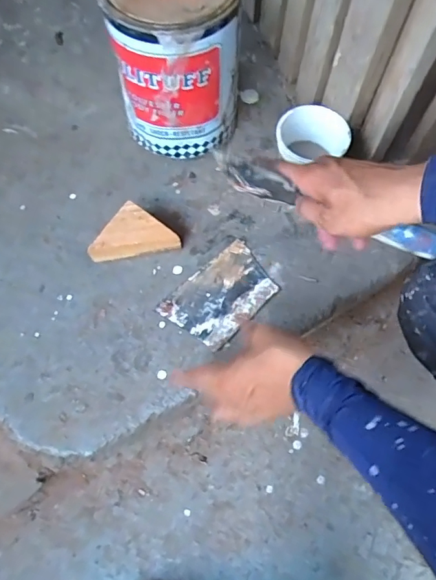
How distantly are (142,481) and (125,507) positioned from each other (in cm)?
3.9

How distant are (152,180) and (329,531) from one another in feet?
1.741

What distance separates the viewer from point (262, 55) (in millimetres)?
748

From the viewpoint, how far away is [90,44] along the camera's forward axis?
76.2 centimetres

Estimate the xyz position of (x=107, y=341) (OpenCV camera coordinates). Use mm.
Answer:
(-141, 65, 586)

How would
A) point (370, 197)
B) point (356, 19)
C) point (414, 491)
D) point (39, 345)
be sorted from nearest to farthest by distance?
1. point (414, 491)
2. point (370, 197)
3. point (356, 19)
4. point (39, 345)

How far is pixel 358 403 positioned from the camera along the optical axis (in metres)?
0.365

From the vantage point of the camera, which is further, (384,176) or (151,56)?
(151,56)

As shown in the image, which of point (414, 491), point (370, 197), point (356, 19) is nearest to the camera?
point (414, 491)

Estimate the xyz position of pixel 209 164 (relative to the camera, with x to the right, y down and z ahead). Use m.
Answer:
(-0.012, -0.182, 0.667)

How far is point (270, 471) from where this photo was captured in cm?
62.3

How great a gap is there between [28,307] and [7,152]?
0.248 metres

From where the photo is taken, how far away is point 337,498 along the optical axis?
23.91 inches

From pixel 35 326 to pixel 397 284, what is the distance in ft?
1.635

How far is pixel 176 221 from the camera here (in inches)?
25.26

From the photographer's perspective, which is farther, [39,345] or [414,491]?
[39,345]

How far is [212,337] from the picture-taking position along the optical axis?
58.2cm

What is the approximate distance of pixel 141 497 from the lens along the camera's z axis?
24.43 inches

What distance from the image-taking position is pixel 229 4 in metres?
0.505

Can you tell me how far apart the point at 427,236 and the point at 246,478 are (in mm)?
394

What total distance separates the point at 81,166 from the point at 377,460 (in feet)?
1.818

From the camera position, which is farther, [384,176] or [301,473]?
[301,473]

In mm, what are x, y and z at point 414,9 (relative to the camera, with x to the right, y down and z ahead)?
(204, -292, 479)
